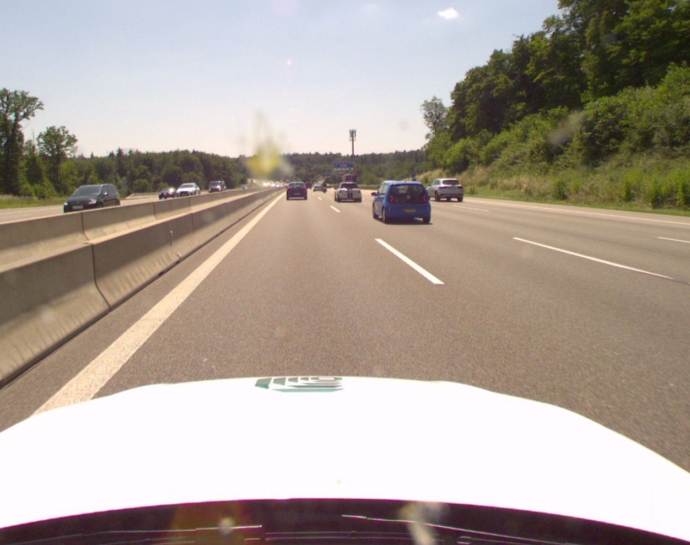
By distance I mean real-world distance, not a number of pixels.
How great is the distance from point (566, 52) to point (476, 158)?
15.2 m

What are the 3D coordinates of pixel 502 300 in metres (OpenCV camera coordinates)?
(1.87, 0.29, 6.93)

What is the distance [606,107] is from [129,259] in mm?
38666

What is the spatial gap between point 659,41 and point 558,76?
1257 cm

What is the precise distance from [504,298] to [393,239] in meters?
6.70

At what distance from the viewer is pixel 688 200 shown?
26.6 meters

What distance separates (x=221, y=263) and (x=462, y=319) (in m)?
5.12

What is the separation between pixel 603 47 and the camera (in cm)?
5070

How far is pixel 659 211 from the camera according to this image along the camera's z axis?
84.5 feet

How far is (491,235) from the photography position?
574 inches

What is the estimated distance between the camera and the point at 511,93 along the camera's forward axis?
6668 centimetres

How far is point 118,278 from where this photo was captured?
684 cm

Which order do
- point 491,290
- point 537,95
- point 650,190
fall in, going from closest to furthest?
1. point 491,290
2. point 650,190
3. point 537,95

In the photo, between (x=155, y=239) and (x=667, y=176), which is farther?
(x=667, y=176)

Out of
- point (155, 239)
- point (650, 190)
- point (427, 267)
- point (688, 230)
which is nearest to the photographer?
point (155, 239)

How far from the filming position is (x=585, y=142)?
39.2 m

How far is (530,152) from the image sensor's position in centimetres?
4915

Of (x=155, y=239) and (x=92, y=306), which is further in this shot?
(x=155, y=239)

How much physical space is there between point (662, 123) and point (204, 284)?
33918 millimetres

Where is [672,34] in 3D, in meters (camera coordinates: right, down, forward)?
(26.63, -19.33, 44.03)

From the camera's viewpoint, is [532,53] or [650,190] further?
[532,53]

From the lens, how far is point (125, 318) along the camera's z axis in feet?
19.4

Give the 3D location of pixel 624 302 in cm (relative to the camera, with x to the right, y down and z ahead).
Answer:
(332, 29, 699)
